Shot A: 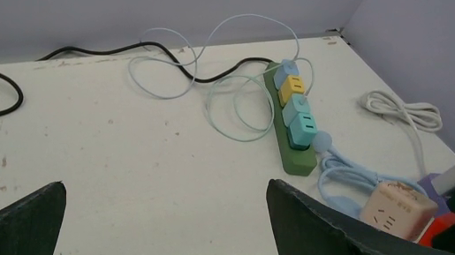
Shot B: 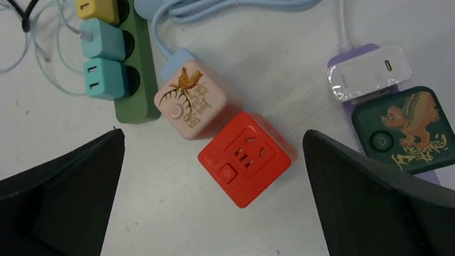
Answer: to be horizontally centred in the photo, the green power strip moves right.
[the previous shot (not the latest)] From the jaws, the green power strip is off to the right as seen in the photo.
